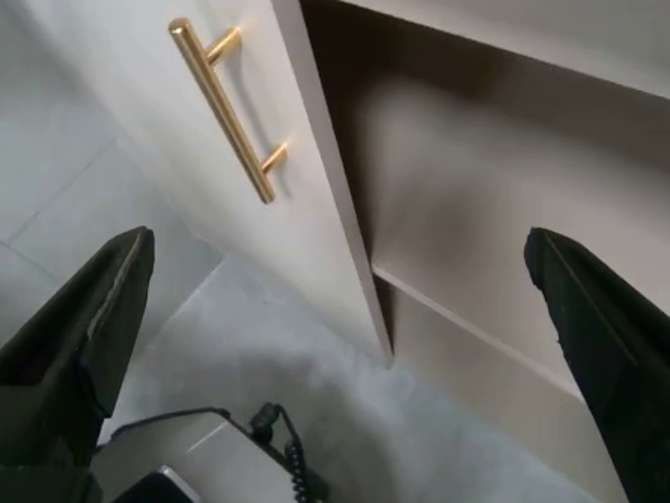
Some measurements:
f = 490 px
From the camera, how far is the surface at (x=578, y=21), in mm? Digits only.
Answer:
134
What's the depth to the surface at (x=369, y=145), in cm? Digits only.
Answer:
55.0
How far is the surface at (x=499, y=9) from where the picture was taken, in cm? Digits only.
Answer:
14.8
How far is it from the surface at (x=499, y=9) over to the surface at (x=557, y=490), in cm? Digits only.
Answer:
73.7
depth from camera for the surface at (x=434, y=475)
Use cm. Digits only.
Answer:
74.4
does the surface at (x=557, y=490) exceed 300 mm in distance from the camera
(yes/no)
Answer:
yes
